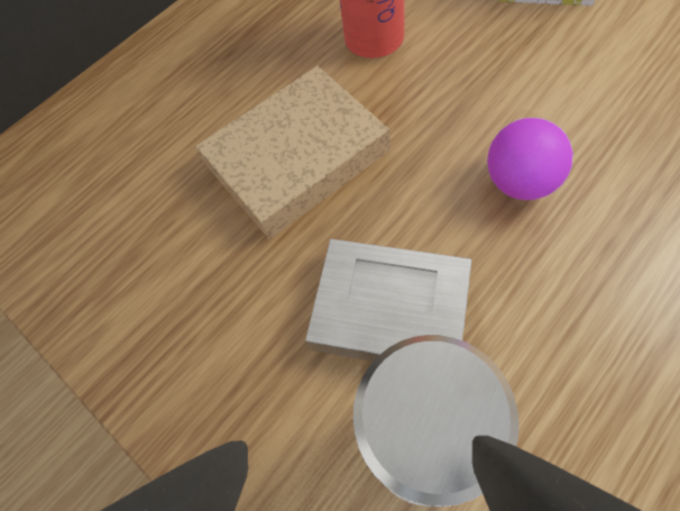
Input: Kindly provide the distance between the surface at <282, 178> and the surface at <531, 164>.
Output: 0.171 metres
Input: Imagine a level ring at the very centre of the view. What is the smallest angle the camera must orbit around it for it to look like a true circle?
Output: 26°
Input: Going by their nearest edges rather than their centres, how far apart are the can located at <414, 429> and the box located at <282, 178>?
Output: 0.144 metres
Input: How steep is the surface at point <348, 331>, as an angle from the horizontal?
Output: 0°
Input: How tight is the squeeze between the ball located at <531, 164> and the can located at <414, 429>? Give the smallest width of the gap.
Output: 0.140 metres
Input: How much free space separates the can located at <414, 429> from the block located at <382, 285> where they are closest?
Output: 0.011 metres
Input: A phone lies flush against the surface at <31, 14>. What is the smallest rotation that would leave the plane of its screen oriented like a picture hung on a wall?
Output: 0°
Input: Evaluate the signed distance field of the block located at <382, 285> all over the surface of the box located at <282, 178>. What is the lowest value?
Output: 0.039 metres
